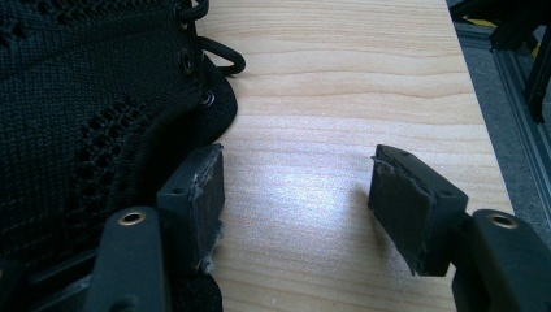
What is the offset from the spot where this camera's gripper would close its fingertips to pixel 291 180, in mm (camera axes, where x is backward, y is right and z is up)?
(-5, -2, -4)

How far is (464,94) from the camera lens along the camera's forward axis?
137 mm

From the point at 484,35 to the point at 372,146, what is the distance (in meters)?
1.27

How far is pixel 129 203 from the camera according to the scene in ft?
0.22

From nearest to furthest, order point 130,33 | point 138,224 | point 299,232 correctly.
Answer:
1. point 138,224
2. point 130,33
3. point 299,232

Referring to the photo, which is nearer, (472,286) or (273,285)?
(472,286)

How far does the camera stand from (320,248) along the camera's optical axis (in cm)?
10.6

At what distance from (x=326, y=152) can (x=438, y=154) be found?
0.159ft

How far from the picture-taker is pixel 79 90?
66mm

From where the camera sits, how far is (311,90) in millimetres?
138

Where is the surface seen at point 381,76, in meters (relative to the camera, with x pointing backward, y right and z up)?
(-0.142, 0.054, 0.040)

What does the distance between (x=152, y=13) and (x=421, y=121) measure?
11.9 centimetres

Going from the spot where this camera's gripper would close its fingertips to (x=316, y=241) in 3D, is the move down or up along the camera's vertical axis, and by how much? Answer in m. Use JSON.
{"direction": "down", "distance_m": 0.026}

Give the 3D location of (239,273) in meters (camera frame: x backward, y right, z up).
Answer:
(-0.102, -0.013, -0.043)

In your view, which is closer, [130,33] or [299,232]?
[130,33]

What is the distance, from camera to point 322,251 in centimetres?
10.5

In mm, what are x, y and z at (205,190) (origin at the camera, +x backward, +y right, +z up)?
(-75, -18, -9)

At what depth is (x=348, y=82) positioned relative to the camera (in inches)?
5.53

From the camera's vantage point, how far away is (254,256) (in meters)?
0.10

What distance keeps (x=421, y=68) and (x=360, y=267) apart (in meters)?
0.10

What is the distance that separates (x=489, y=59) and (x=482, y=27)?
170 mm

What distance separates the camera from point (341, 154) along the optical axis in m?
0.12

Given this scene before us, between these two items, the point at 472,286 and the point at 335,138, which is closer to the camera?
the point at 472,286

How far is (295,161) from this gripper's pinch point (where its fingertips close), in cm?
1.0

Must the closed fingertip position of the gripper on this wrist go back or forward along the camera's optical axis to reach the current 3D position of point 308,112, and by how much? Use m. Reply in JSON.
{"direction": "forward", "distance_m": 0.020}

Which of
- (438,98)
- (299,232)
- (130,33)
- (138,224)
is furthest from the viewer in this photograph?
(438,98)

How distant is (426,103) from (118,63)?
129mm
